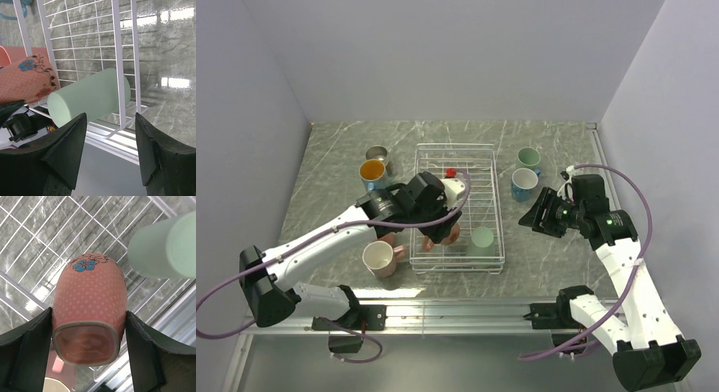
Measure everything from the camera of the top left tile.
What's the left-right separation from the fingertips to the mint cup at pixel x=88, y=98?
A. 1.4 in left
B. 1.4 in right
A
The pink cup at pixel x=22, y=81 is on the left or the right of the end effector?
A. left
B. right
A
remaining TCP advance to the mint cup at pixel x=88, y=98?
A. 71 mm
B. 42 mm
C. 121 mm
A
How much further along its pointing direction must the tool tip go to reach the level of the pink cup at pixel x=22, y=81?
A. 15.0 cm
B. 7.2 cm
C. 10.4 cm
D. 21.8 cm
C
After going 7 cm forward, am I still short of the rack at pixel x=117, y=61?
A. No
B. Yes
B
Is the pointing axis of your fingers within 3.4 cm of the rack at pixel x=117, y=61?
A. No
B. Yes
B
